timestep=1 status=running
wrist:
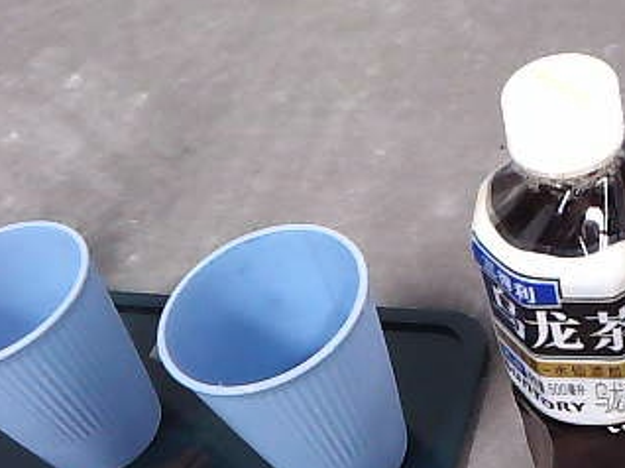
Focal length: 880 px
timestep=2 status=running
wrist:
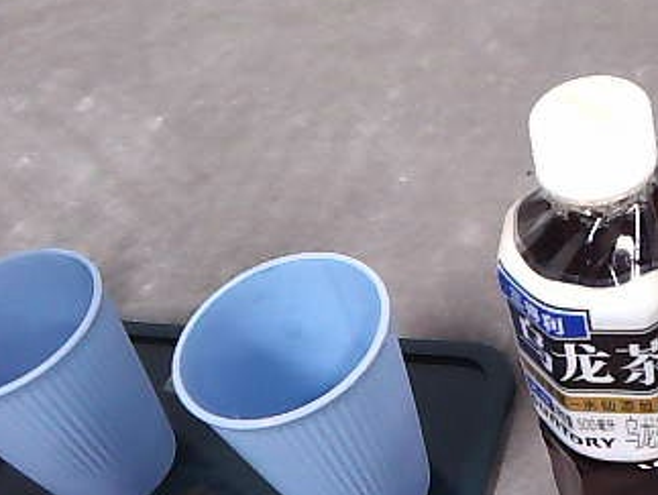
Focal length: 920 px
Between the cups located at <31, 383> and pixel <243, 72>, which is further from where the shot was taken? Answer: pixel <243, 72>
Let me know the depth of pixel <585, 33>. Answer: about 601 millimeters
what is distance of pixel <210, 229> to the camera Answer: about 573 millimeters
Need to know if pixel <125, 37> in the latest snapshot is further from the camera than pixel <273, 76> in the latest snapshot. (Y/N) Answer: Y
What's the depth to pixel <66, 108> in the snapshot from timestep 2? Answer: about 725 millimeters
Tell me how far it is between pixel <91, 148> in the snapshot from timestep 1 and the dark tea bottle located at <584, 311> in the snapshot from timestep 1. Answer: about 479 millimeters
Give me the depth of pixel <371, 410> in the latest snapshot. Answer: about 326 millimeters
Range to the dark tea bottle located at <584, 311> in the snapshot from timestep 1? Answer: about 232 millimeters
